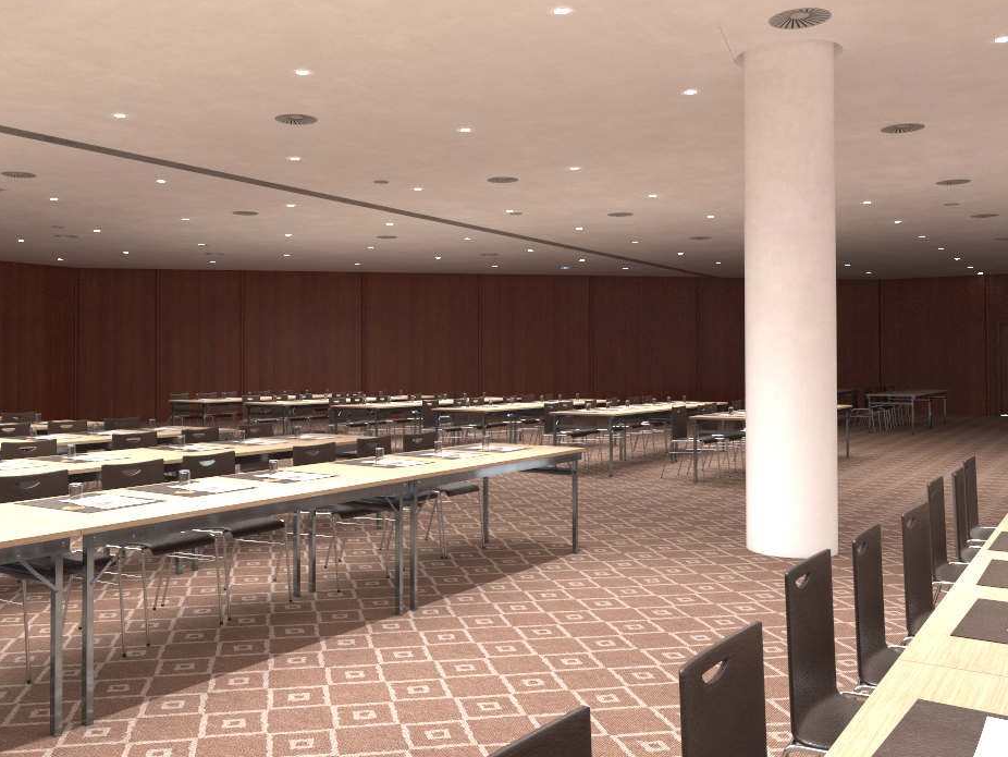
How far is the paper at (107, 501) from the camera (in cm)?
473.0
